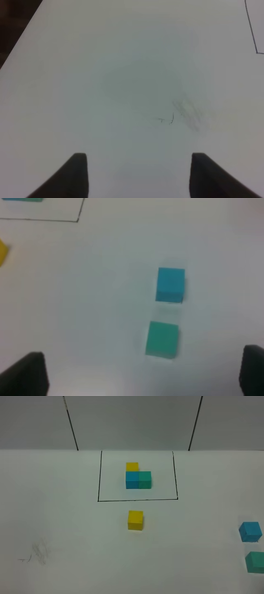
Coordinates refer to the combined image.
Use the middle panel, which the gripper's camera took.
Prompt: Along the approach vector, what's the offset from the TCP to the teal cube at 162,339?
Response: 17.8 centimetres

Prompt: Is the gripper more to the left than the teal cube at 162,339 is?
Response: Yes

